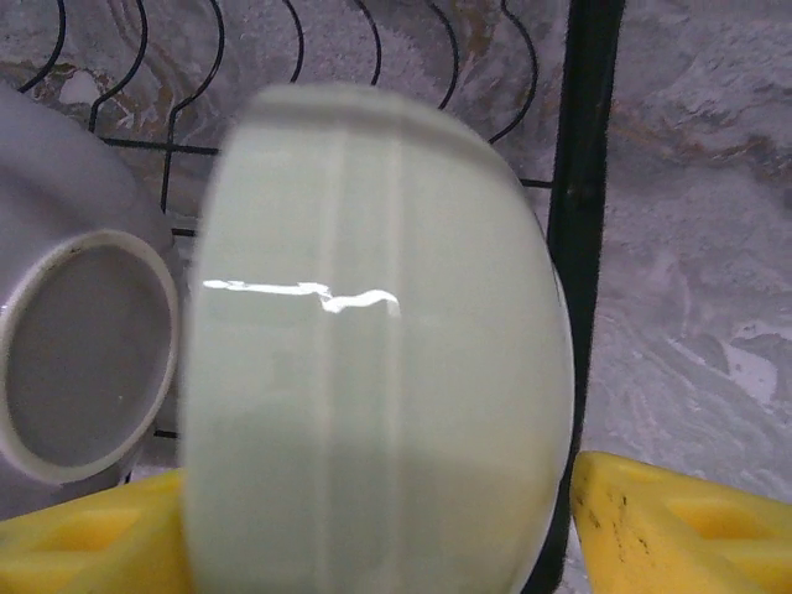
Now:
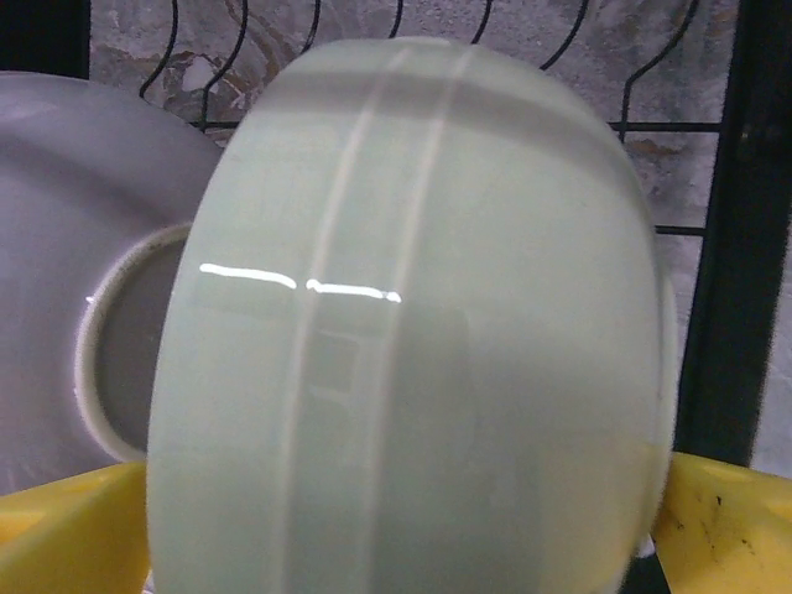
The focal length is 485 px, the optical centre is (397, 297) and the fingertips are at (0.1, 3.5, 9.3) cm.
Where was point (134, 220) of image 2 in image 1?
[57, 224]
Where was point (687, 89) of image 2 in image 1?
[527, 155]
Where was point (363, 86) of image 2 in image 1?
[330, 116]
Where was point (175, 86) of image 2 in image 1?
[50, 96]
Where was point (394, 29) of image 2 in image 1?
[294, 74]
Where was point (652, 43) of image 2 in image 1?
[502, 117]
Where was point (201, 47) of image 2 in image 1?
[84, 62]
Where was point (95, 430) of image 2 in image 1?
[6, 446]
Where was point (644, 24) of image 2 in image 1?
[496, 101]
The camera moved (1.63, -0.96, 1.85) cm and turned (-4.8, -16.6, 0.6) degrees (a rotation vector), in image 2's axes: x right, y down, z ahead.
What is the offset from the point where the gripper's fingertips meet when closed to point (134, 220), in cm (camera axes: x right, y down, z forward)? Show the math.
Match in image 1: (57, 224)
Lens distortion: small
Without the rotation = (57, 224) rotated by (4.8, 16.6, -0.6) degrees = (231, 197)
Disparity in x = 231 - 134 = 97 px
Pixels from centre = 231 - 397 = -166 px
Depth = (focal length · move right - pixels from centre · move ahead) / disparity = (485 · 1.63 - (-166) · 1.85) / 97 = (790.55 - (-307.1)) / 97 = 1097.65 / 97 = 11.3 cm
Right of the camera = (x - centre x) · depth / focal length = (134 - 397) · 11.3 / 485 = -6.1 cm
Down from the camera = (y - centre y) · depth / focal length = (220 - 297) · 11.3 / 485 = -1.8 cm
Offset = (right, down, depth) - fingertips = (-6.1, -1.8, 11.3) - (0.1, 3.5, 9.3) = (-6.2, -5.3, 2.0) cm
If I closed now, would that point be between the fingertips? no
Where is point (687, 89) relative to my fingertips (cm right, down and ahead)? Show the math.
Match in image 1: (527, 155)
Lens distortion: small, but the shift is too small to rely on once the turn is undone
Depth by eye ≈ 18.7 cm
Right of the camera = (x - centre x) · depth / focal length = (687 - 397) · 18.7 / 485 = 11.2 cm
Down from the camera = (y - centre y) · depth / focal length = (89 - 297) · 18.7 / 485 = -8.0 cm
Offset = (right, down, depth) - fingertips = (11.2, -8.0, 18.7) - (0.1, 3.5, 9.3) = (11.1, -11.5, 9.4) cm
If I closed now, would that point be between the fingertips? no
